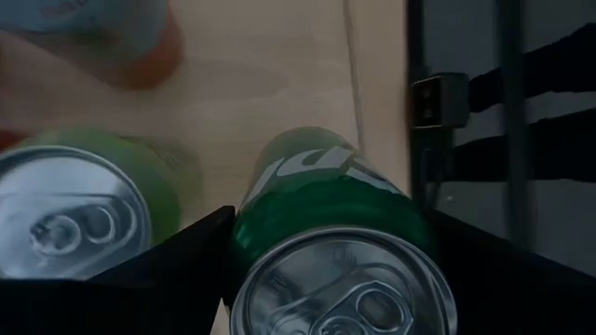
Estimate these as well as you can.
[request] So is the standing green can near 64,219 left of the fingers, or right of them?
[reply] left
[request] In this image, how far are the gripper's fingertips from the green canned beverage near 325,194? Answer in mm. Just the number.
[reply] 32
